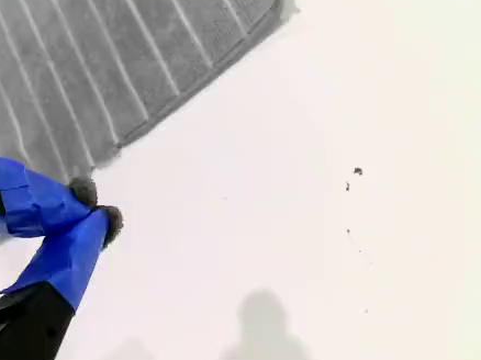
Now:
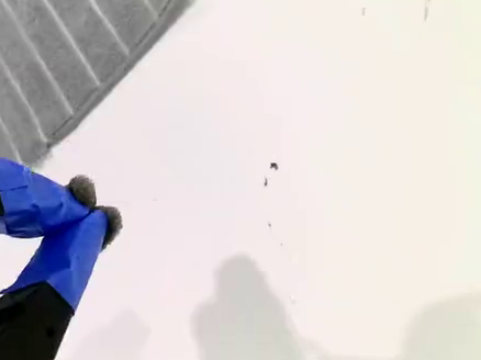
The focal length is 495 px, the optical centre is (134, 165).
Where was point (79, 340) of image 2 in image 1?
[129, 342]
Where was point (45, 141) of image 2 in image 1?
[116, 141]
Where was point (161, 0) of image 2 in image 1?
[253, 18]
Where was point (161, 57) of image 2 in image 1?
[245, 72]
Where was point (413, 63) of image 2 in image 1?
out of view
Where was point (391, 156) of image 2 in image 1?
out of view
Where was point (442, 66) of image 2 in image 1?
out of view
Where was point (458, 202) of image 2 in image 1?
out of view
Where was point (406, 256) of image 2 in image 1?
out of view
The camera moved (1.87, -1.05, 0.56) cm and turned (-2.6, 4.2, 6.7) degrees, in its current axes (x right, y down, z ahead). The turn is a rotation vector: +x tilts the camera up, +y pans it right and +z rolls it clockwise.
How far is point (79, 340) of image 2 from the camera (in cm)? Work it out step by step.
In image 1: (129, 342)
Lens distortion: small
Corrected for the turn = (129, 342) rotated by (2.6, -4.2, -6.7) degrees = (112, 319)
Parallax in x = 112 − 79 = 33 px
Pixels from centre = 112 − 134 = -22 px
Depth = (focal length × move right − pixels from centre × move ahead) ÷ parallax = (495 × 1.87 − (-22) × 0.56) ÷ 33 = (925.65 − (-12.32)) ÷ 33 = 937.97 ÷ 33 = 28.4 cm
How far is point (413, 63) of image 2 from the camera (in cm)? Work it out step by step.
In image 1: out of view, so can't triangulate
Estimated depth ≈ 20.6 cm
